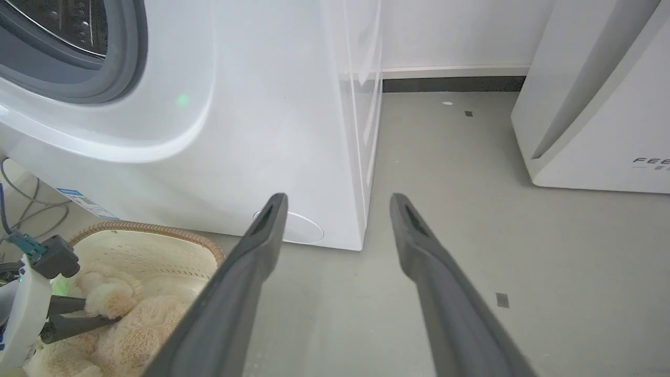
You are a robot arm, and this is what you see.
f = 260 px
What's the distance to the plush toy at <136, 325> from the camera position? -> The plush toy at <136, 325> sits about 313 mm away.
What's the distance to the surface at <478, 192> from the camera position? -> The surface at <478, 192> sits about 506 mm away.
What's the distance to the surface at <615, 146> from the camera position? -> The surface at <615, 146> sits about 366 mm away.
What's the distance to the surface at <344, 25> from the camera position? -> The surface at <344, 25> sits about 186 mm away.
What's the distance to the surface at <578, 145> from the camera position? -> The surface at <578, 145> sits about 382 mm away.
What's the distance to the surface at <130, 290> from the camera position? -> The surface at <130, 290> sits about 344 mm away.
